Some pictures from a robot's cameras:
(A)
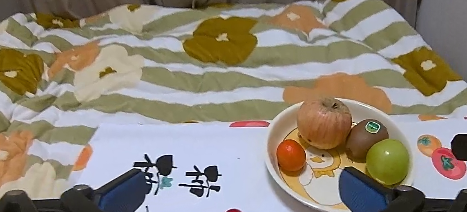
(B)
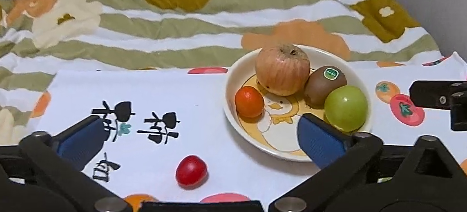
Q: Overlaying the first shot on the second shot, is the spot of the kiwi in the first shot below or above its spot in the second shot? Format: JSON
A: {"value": "below"}
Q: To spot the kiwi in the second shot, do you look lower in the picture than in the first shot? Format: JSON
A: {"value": "no"}
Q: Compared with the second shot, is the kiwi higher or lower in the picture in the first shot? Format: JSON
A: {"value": "lower"}
